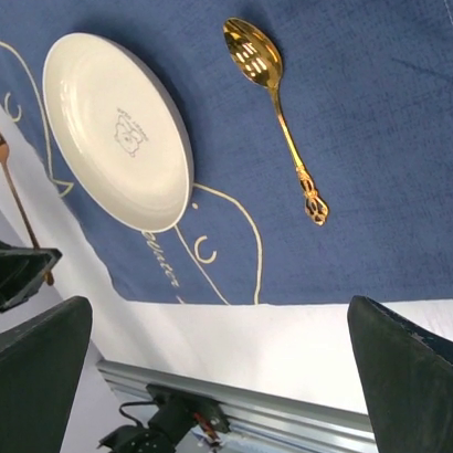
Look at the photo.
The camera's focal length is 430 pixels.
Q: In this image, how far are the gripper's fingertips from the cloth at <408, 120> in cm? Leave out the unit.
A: 18.1
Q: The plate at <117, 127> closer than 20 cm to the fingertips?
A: no
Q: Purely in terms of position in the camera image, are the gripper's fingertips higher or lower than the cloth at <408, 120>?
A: lower
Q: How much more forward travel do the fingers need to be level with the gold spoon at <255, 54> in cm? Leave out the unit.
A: 19.5
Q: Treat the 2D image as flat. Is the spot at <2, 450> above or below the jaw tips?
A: below
